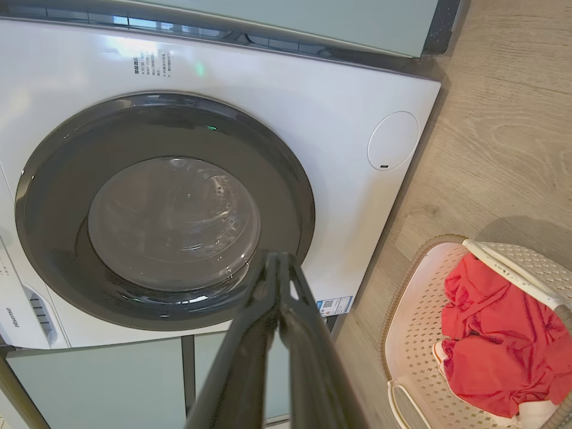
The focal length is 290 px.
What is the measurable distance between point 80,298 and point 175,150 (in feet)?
1.10

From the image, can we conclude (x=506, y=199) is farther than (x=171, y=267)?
No

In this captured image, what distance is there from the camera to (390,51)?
0.49m

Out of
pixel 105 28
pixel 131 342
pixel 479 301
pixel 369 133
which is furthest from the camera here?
pixel 131 342

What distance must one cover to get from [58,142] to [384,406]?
2.880 ft

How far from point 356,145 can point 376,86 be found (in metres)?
0.10

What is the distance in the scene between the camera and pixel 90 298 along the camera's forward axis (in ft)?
1.72

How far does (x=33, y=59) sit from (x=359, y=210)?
0.59m

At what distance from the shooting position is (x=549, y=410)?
13.53 inches

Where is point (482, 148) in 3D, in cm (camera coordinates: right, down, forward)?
(33.1, -11.2, 49.8)

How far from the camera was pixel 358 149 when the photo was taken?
557 millimetres

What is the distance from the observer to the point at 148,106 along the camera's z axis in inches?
14.84

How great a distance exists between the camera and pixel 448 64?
0.56 metres

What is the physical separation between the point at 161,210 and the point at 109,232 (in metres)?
0.10

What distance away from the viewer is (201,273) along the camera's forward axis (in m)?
0.62

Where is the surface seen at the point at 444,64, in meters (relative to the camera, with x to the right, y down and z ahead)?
(0.304, -0.287, 0.562)

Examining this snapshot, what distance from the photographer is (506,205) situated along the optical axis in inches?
18.19

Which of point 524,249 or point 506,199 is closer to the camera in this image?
point 524,249

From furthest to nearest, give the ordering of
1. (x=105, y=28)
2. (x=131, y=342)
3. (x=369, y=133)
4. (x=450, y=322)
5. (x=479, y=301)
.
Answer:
(x=131, y=342) → (x=369, y=133) → (x=450, y=322) → (x=479, y=301) → (x=105, y=28)

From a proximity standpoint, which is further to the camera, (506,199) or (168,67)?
(506,199)

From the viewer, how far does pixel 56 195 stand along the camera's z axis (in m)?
0.43

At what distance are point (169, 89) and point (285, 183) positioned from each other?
23.0 centimetres

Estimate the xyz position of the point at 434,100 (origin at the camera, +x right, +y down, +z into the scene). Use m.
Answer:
(0.277, -0.213, 0.554)
